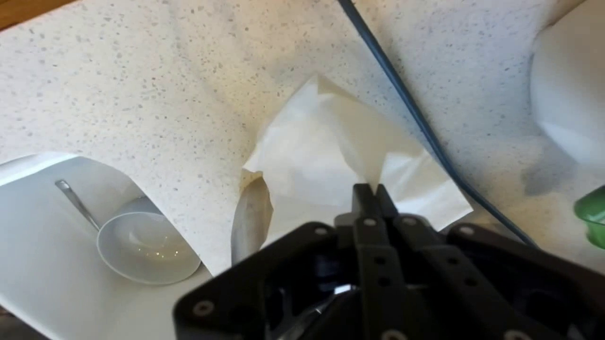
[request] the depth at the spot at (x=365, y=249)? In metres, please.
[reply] I'd say 0.104 m.
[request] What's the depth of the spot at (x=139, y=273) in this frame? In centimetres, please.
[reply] Depth: 64.2 cm.
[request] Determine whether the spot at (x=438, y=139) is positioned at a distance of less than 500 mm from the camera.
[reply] Yes.
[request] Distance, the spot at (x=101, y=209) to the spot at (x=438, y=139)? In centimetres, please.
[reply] approx 58.5 cm
